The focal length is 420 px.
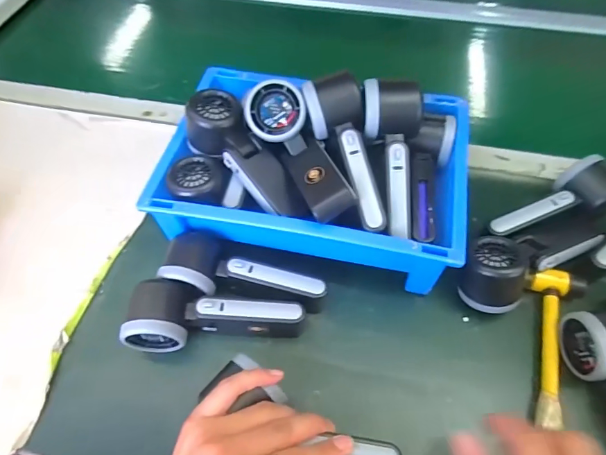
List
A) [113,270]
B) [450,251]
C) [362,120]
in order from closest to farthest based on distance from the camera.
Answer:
1. [450,251]
2. [362,120]
3. [113,270]

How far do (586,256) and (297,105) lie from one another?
0.328 metres

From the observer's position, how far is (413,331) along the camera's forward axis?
41.0cm

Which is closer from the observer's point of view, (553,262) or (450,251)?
(450,251)

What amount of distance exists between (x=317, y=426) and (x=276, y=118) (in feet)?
0.902

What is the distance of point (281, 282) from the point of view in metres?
0.404

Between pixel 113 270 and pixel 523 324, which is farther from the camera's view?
pixel 113 270

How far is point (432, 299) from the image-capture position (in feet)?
1.403

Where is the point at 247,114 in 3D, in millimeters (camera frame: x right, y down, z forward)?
(-53, -109, 403)

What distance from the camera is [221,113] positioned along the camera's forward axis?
0.418 m

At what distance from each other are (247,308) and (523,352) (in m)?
0.262

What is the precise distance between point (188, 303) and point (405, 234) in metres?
0.215

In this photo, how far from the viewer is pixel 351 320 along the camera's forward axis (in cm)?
42.5

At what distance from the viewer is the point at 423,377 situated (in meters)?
0.386

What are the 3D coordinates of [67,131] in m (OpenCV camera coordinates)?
(-0.321, -0.131, 0.570)

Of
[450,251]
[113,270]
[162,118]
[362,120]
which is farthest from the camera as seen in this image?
[162,118]

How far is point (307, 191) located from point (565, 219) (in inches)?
10.93

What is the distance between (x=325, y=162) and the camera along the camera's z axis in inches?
15.56

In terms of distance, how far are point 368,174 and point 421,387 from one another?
200mm

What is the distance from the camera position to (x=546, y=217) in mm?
429

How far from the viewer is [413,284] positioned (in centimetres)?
41.6

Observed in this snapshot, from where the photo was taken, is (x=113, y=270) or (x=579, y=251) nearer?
(x=579, y=251)

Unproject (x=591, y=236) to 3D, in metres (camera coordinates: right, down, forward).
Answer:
(0.297, 0.009, 0.430)
